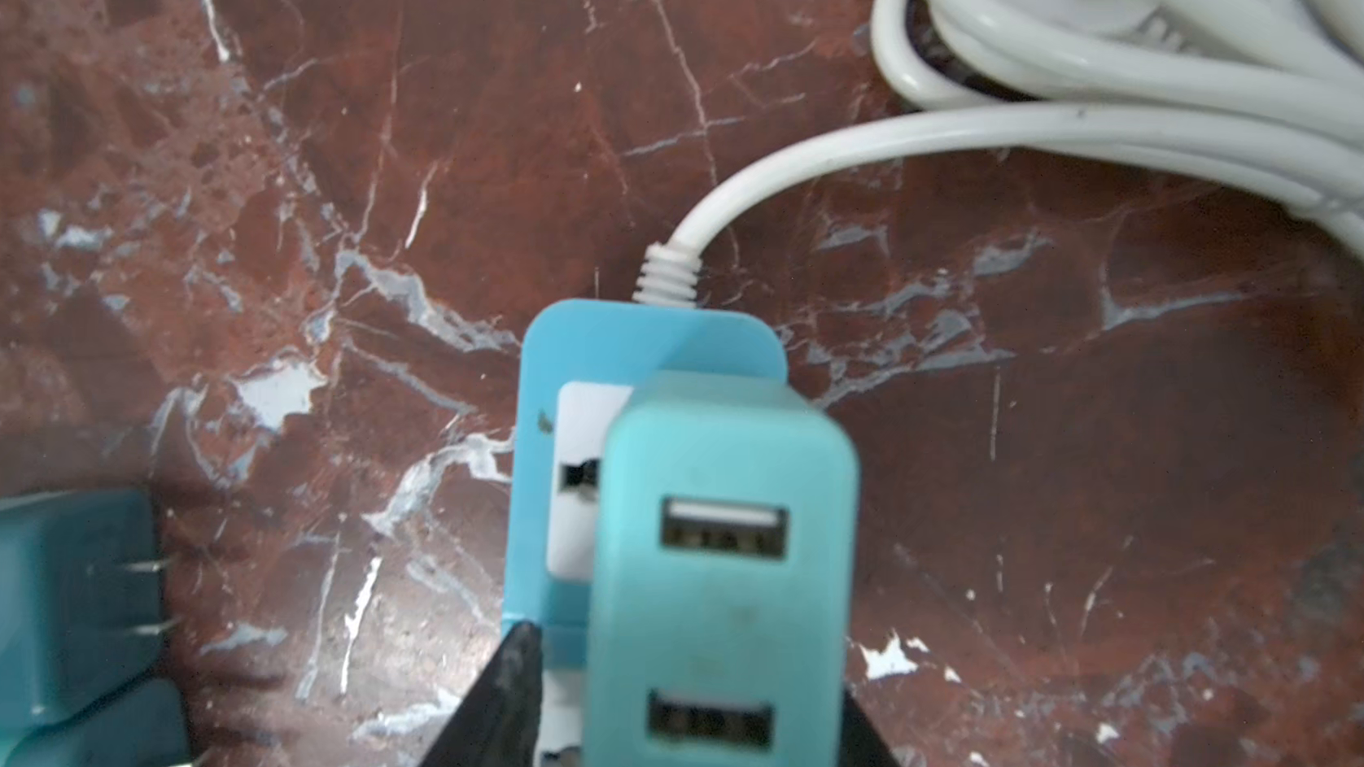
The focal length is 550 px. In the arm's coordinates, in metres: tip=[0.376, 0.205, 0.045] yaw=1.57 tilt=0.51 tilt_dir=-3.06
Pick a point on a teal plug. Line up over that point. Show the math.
Teal plug: at (724, 585)
Spot straight below the gripper: (662, 568)
Error right in the image: about 0.008 m
Error up in the image: about 0.026 m (as if seen from straight overhead; perspective puts the point's pixel below the landing spot)
Image right, in the arm's axes = (cos(yaw), sin(yaw)) = (cos(1.57), sin(1.57)) = (0.001, 1.000)
Image up, in the arm's axes = (-sin(yaw), cos(yaw)) = (-1.000, 0.001)
Move = error right * image right + error up * image up = 0.008 * (0.001, 1.000) + 0.026 * (-1.000, 0.001) = (-0.026, 0.008) m
New position = tip + move = (0.376, 0.205) + (-0.026, 0.008) = (0.350, 0.213) m
Length of the move = sqrt((-0.026)^2 + 0.008^2) = 0.027 m
Lined up before the move (within 0.02 m)? 0.027 >= 0.02, so no
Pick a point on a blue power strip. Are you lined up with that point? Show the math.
Blue power strip: at (566, 367)
Spot straight below the gripper: (662, 568)
Error right in the image: about -0.017 m
Error up in the image: about 0.045 m
Image right, in the arm's axes = (cos(yaw), sin(yaw)) = (cos(1.57), sin(1.57)) = (0.001, 1.000)
Image up, in the arm's axes = (-sin(yaw), cos(yaw)) = (-1.000, 0.001)
Move = error right * image right + error up * image up = -0.017 * (0.001, 1.000) + 0.045 * (-1.000, 0.001) = (-0.045, -0.017) m
New position = tip + move = (0.376, 0.205) + (-0.045, -0.017) = (0.331, 0.188) m
Length of the move = sqrt((-0.045)^2 + (-0.017)^2) = 0.048 m
Lined up (within 0.02 m)? 0.048 >= 0.02, so no
